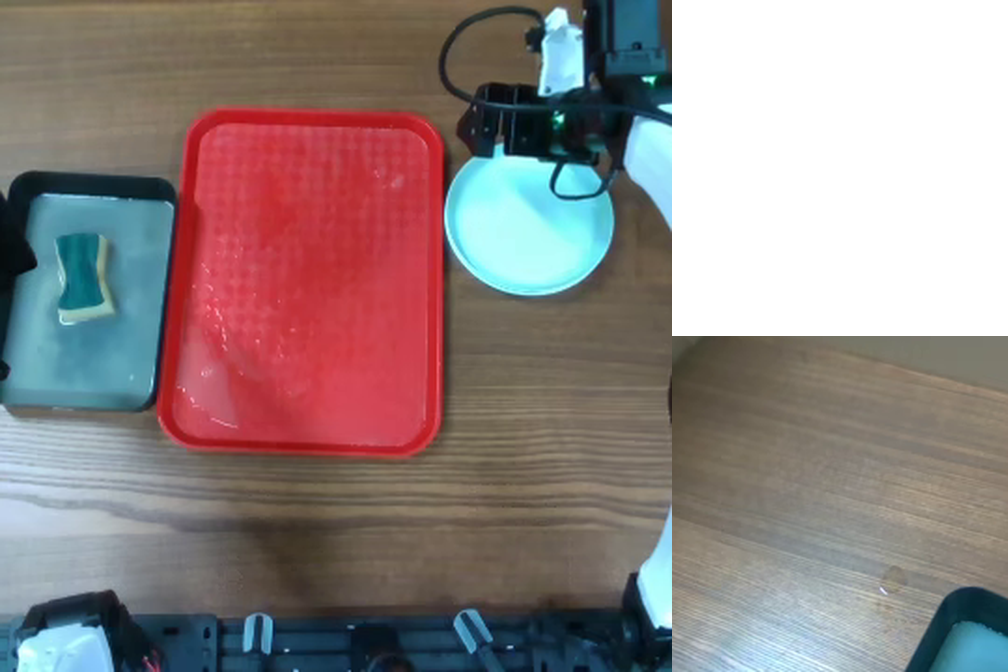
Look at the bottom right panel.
In this image, the depth of the point at [807, 451] is roughly 545 mm.
Relative to the camera, the point at [722, 611] sits at a depth of 440 mm.
Between the point at [815, 535] and the point at [838, 635], the one more in the foreground is the point at [838, 635].
The actual distance between the point at [969, 530] and the point at [980, 461] is close to 84 mm.
The z-distance from the camera to the point at [980, 461] is 510 mm.
The camera is separated from the point at [969, 530] by 461 mm.
The distance of the point at [959, 566] from the point at [838, 635] is about 117 mm.
The point at [807, 451] and the point at [815, 535] are 106 mm apart.
